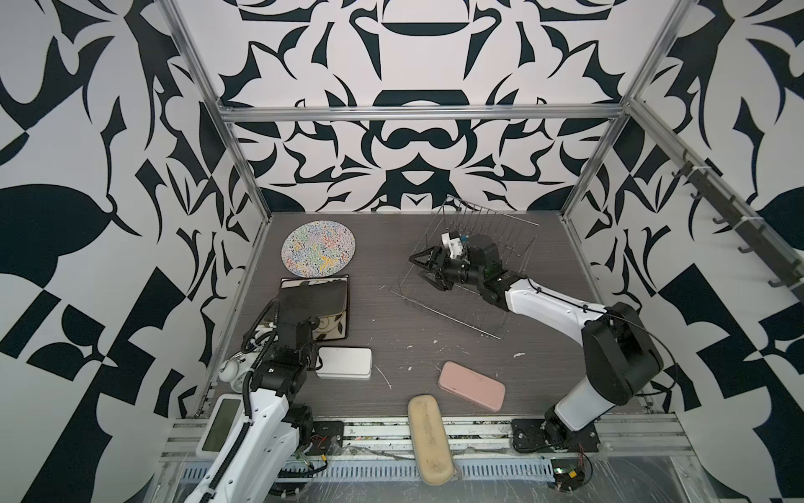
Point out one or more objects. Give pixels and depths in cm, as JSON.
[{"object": "round speckled plate", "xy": [314, 249], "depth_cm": 112.8}, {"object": "pink rectangular case", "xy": [487, 391], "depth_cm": 80.2}]
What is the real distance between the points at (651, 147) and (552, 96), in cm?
30.3
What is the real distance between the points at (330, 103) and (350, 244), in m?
0.463
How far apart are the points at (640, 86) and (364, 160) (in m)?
0.848
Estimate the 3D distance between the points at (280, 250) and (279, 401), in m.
0.668
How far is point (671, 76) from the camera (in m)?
0.810
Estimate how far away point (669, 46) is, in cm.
81.2
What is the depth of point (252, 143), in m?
1.051
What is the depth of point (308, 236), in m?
1.163
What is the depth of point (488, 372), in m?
0.847
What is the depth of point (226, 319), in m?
1.008
